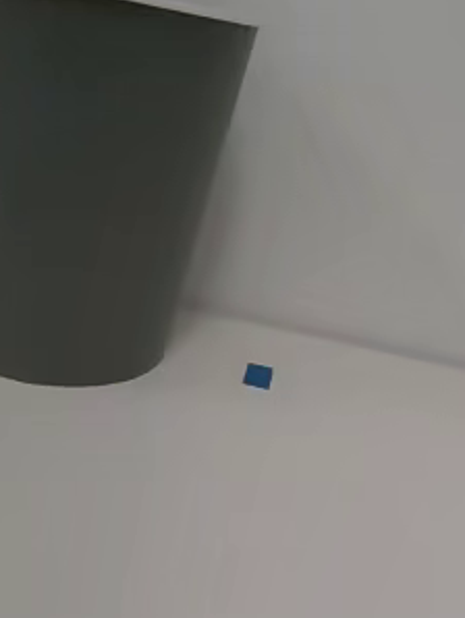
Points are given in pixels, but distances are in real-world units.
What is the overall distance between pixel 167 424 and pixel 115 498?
3.52 inches

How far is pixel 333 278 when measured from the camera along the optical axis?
0.668 m

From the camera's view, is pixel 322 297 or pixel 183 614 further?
pixel 322 297

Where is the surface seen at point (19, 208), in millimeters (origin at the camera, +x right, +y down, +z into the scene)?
(-116, -55, 455)

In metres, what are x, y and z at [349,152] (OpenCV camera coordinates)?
(0.090, -0.119, 0.628)

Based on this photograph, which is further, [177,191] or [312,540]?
[177,191]

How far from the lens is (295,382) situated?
0.582 m

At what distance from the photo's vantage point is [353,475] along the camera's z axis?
0.473 meters

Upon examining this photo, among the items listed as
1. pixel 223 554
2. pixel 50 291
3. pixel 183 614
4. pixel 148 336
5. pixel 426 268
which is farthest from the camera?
pixel 426 268

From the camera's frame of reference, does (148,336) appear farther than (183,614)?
Yes

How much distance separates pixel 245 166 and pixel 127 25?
0.786ft

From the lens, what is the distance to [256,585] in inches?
14.18

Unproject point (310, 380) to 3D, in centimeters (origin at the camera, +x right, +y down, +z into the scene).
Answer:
(5.7, 5.3, 59.1)

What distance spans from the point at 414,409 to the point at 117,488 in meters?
0.254

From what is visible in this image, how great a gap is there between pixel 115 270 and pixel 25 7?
0.150m

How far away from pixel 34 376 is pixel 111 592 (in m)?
0.191

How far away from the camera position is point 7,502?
0.382 metres

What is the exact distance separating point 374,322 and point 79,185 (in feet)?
1.031

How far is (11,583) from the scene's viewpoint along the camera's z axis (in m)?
0.332

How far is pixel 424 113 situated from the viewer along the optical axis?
61.2cm

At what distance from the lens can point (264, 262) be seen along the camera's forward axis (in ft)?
2.194

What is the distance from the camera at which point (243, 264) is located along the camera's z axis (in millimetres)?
670

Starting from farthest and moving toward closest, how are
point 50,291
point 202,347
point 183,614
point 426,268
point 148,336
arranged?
point 426,268
point 202,347
point 148,336
point 50,291
point 183,614
